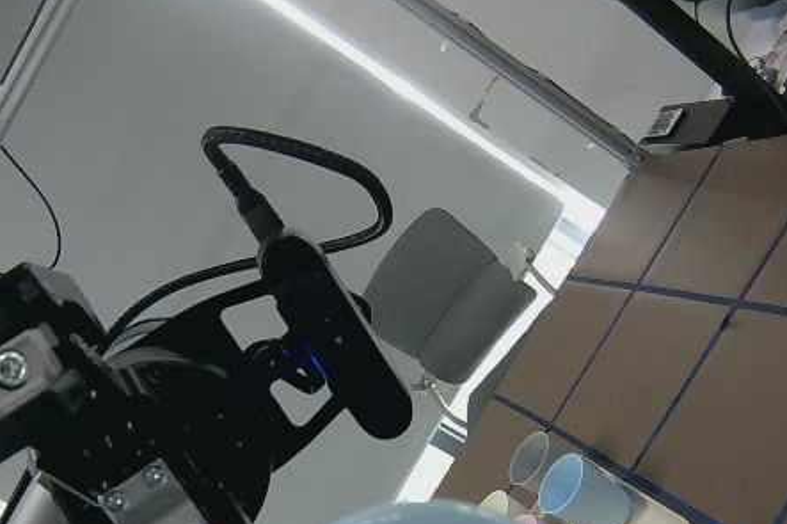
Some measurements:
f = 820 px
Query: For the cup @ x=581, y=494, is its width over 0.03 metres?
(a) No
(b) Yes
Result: (b) Yes
